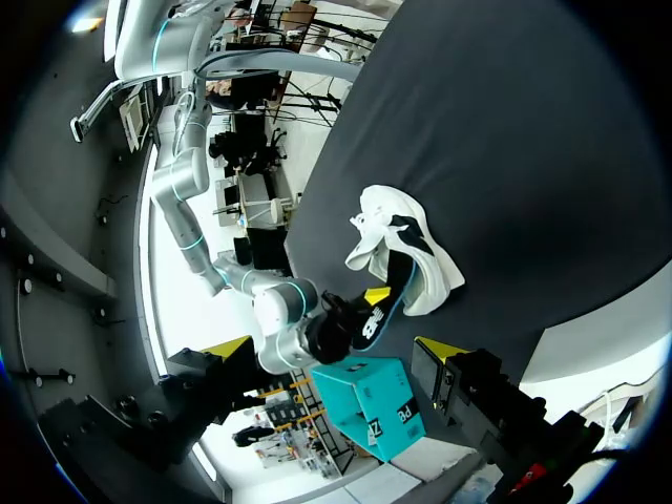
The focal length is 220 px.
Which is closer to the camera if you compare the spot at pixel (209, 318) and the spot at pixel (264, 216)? spot at pixel (209, 318)
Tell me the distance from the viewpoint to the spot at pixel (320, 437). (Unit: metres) 2.32
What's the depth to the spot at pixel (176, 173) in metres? 0.46
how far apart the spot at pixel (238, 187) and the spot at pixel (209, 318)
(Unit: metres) 2.11
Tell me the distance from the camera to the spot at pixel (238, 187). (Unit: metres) 3.26
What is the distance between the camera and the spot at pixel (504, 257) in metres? 0.27
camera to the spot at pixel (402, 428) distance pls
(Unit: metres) 0.45
